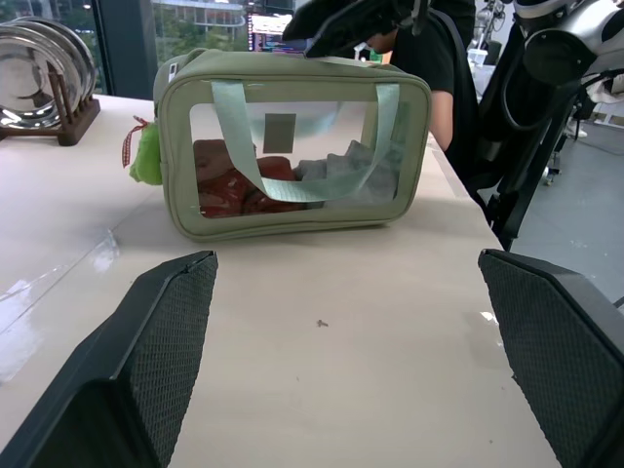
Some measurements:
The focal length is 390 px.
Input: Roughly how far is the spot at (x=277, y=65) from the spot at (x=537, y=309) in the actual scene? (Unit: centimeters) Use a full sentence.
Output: A straight line from the spot at (x=277, y=65) to the spot at (x=537, y=309) would be 28.8 centimeters long.
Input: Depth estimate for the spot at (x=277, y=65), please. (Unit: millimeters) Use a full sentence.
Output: The spot at (x=277, y=65) lies at roughly 309 millimeters from the camera.
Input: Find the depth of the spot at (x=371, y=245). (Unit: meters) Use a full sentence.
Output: Seen from the camera, the spot at (x=371, y=245) lies at a depth of 0.382 meters.
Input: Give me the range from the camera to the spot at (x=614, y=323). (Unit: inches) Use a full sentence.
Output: The camera sees the spot at (x=614, y=323) at a depth of 2.5 inches.
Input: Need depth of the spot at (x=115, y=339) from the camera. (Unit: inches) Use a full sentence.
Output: The camera is separated from the spot at (x=115, y=339) by 2.4 inches.
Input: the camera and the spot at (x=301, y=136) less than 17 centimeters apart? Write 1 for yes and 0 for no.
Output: 0
